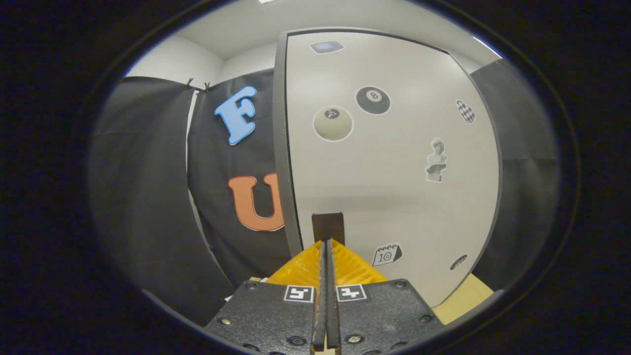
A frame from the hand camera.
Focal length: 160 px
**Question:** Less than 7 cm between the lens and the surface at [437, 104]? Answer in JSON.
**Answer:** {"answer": false}

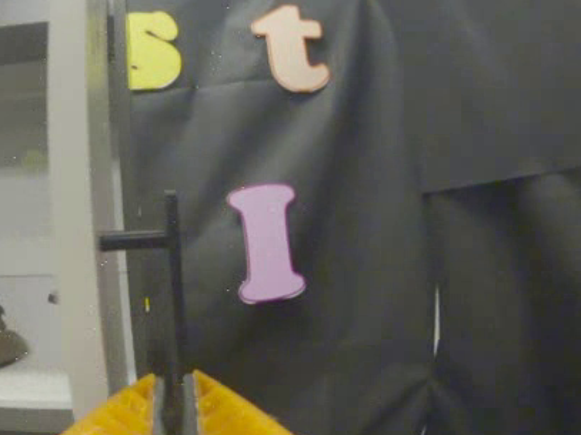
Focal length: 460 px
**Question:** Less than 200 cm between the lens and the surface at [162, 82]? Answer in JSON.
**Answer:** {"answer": true}

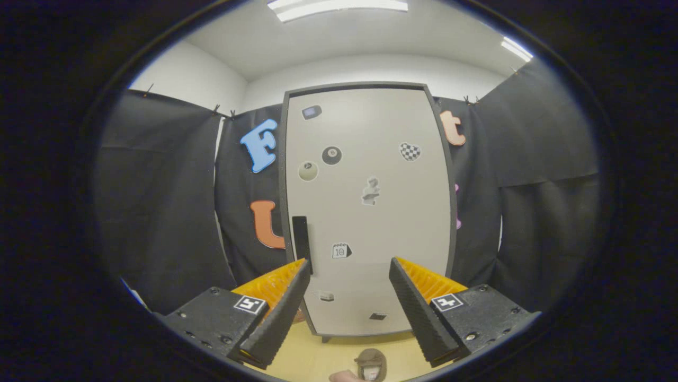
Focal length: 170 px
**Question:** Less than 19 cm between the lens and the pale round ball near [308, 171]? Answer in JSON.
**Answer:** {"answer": false}

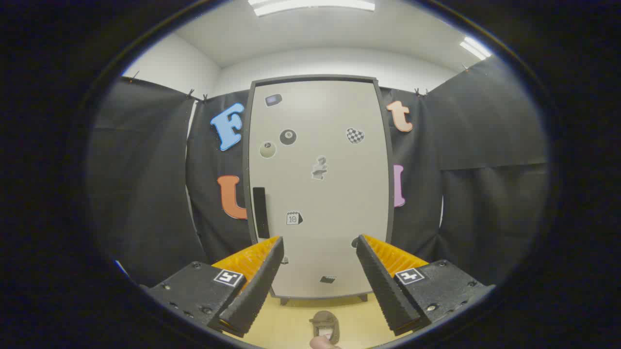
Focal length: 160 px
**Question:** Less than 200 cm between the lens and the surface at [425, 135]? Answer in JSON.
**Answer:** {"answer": true}

